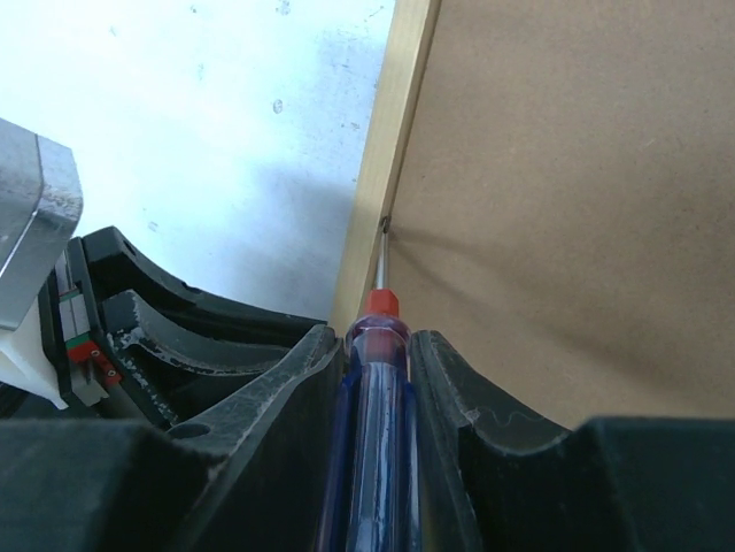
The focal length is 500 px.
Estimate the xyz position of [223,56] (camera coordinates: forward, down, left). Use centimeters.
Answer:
(26.8, -11.7, 7.7)

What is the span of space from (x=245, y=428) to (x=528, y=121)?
0.535 ft

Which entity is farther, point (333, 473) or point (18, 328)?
point (18, 328)

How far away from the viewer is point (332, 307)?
0.257 meters

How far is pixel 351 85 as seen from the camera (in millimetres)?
232

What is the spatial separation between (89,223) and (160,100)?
0.118 meters

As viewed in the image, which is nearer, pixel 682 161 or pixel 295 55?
pixel 682 161

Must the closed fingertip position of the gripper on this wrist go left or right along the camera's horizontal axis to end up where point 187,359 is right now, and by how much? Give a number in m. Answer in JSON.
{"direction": "left", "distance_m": 0.062}

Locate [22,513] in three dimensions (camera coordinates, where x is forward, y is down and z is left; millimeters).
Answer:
(30, 14, 20)

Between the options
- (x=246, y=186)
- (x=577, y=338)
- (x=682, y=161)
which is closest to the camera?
(x=682, y=161)

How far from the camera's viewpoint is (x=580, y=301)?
0.632ft

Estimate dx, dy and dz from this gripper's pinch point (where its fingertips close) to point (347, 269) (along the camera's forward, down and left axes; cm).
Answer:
(9.2, -2.1, 1.2)

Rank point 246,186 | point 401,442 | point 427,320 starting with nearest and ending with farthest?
point 401,442 < point 427,320 < point 246,186

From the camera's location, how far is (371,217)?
0.228 meters

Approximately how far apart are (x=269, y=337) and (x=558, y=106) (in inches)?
6.00

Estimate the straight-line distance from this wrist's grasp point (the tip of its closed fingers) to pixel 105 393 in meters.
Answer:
0.085

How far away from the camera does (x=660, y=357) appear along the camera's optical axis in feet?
0.594

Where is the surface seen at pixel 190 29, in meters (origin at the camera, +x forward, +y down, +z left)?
(0.277, -0.136, 0.098)

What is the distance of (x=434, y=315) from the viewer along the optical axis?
228mm

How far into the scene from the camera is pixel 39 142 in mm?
136

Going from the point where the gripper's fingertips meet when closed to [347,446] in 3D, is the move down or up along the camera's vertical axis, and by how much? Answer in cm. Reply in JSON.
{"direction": "down", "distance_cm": 2.1}

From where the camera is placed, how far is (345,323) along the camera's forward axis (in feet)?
0.820

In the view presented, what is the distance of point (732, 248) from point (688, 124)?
4.5 cm

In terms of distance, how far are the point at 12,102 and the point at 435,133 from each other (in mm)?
352

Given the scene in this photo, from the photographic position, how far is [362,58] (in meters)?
0.227

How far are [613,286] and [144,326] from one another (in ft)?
0.542

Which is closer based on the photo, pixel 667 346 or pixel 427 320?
pixel 667 346
